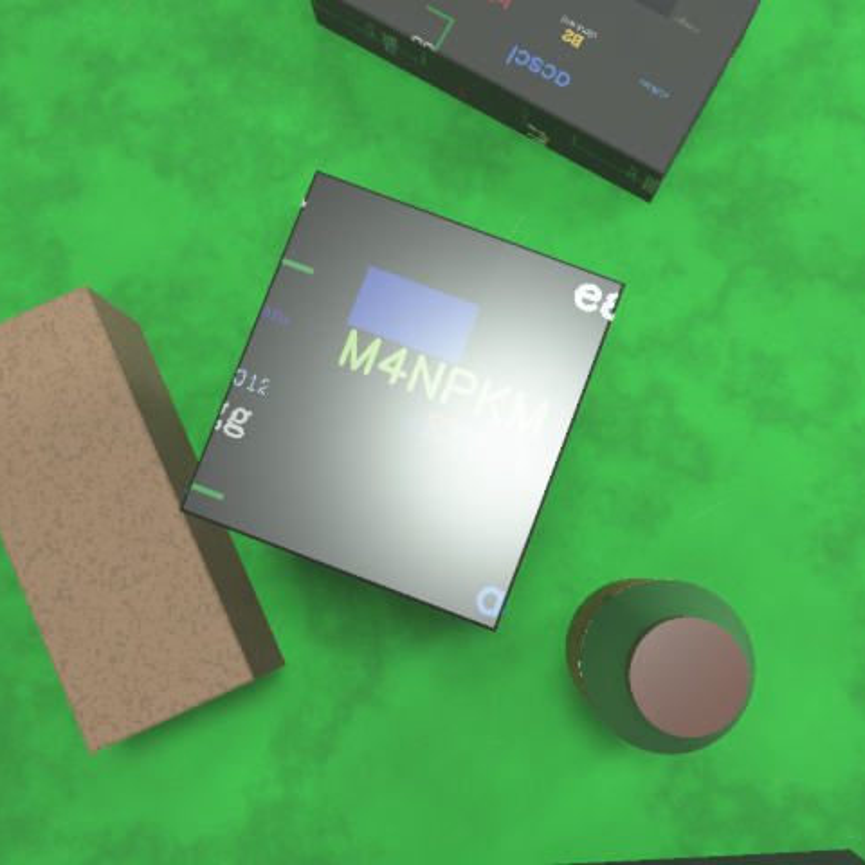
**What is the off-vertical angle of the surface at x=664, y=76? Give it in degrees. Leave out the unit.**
90

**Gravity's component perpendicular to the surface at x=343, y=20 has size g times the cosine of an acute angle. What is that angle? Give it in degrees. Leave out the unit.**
90

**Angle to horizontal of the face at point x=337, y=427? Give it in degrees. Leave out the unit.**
0

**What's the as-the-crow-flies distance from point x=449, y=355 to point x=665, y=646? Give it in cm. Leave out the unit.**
10.1

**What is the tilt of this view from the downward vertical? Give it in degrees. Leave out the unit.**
7

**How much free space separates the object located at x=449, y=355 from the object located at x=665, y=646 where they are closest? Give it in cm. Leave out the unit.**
2.7

